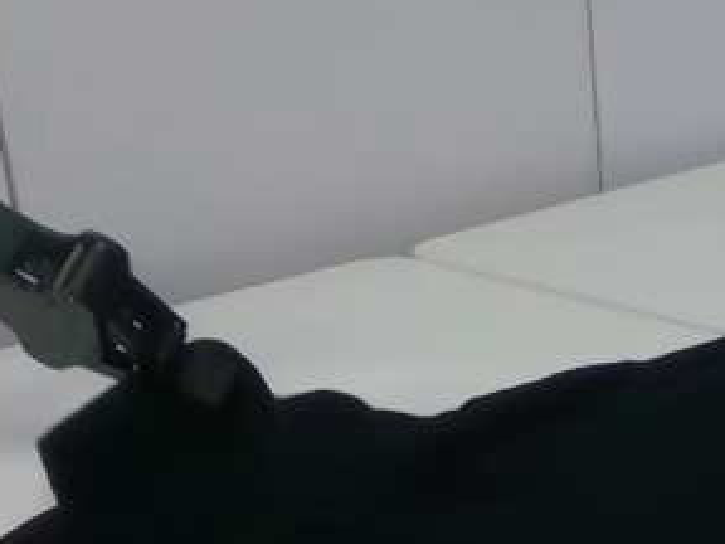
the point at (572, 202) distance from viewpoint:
39.1 inches
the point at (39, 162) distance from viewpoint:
33.7 inches
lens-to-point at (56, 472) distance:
22.3 inches
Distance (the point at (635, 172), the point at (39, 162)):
16.5 inches
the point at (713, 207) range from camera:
36.5 inches
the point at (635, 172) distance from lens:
41.6 inches
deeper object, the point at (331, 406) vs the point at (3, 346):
The point at (3, 346)
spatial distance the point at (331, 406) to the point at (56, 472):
4.2 inches
